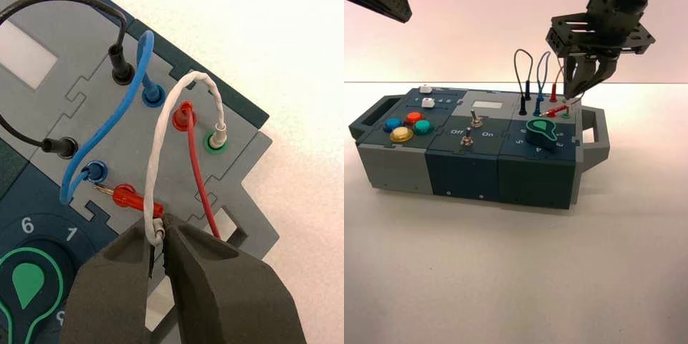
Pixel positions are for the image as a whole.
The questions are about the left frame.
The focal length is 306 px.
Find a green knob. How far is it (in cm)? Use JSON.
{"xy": [27, 283], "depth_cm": 16.8}
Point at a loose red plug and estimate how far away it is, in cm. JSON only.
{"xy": [124, 196], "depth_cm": 17.4}
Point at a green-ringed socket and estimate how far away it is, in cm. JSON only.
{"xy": [215, 150], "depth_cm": 17.7}
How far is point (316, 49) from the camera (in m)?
0.253
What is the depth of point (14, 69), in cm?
19.2
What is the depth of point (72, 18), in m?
0.188
